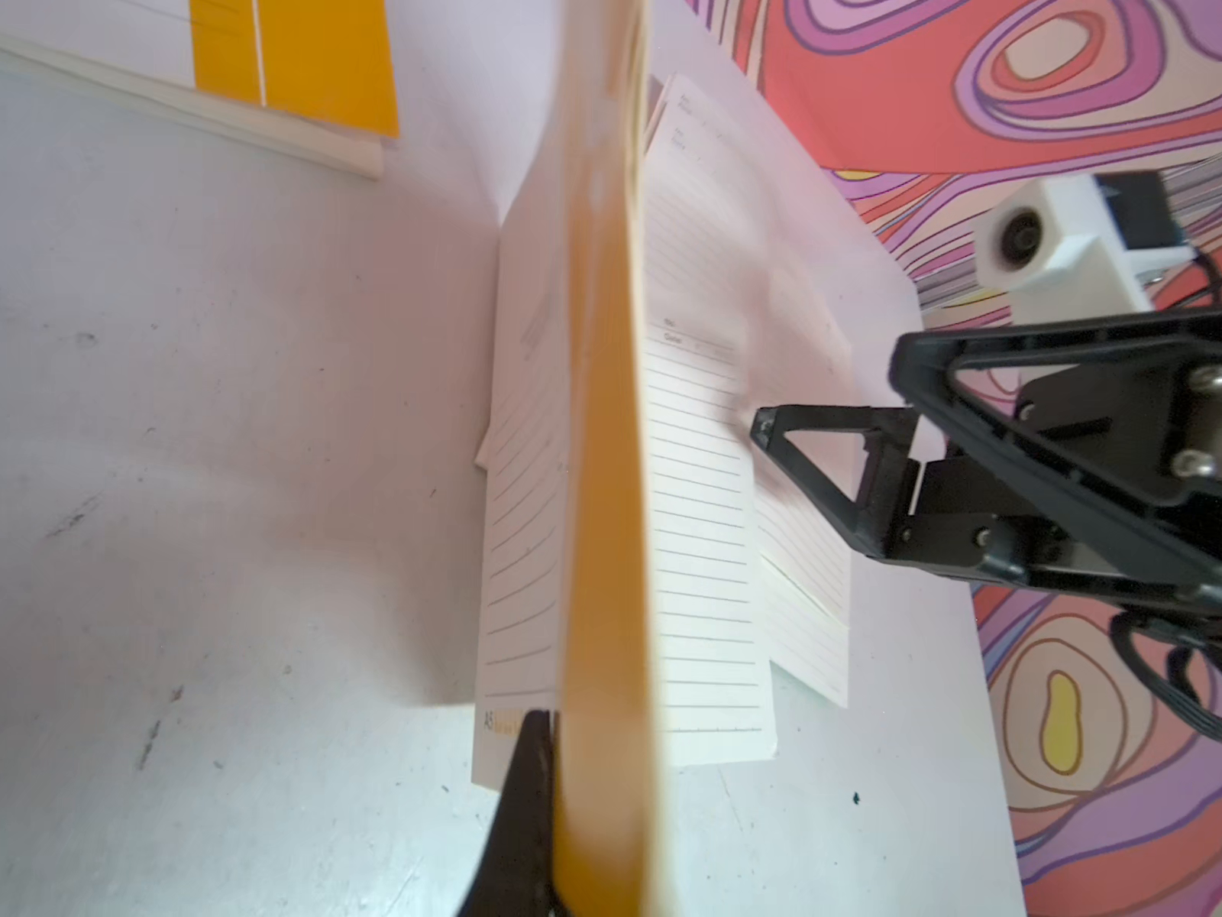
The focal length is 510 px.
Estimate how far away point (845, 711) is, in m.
0.342
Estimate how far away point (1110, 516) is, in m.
0.129
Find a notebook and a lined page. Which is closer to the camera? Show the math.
Notebook: pixel (241, 68), depth ≈ 16.8 cm
Lined page: pixel (705, 202), depth ≈ 35.3 cm
Comparison: 16.8 < 35.3
Closer: notebook
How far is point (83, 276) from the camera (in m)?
0.135
